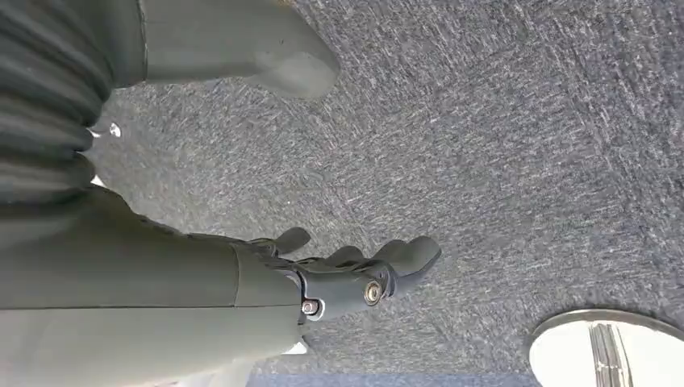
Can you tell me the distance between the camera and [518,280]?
75.7 centimetres

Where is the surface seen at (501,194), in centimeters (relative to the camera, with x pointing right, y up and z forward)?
(30.9, 0.2, 67.7)

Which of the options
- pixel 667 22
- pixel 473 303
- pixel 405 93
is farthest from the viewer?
pixel 473 303

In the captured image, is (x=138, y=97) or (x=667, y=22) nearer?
(x=667, y=22)

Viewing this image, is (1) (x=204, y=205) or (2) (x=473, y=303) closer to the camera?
(2) (x=473, y=303)

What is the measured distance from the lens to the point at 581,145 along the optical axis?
57.5cm

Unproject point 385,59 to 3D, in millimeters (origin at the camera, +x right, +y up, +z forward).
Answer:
(80, 253, 643)

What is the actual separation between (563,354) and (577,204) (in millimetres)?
392

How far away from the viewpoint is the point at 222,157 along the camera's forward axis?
0.973 metres

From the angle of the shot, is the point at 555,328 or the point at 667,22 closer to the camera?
the point at 667,22

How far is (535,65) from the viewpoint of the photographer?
1.794ft

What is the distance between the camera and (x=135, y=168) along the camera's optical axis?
47.34 inches

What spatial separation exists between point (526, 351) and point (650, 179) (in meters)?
0.506

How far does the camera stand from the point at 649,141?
53.2 cm

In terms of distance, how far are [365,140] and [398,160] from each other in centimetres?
8.0

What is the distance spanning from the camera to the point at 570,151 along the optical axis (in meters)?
0.587

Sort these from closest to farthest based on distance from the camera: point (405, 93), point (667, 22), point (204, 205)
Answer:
point (667, 22) < point (405, 93) < point (204, 205)

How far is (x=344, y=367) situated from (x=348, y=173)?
0.803 metres

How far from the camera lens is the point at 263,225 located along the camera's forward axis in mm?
1041

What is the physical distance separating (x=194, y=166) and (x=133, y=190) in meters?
0.405

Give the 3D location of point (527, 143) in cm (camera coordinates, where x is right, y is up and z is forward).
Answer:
(32.4, 9.3, 61.0)

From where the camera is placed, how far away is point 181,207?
119.3 centimetres

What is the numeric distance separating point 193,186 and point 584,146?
1.026 m
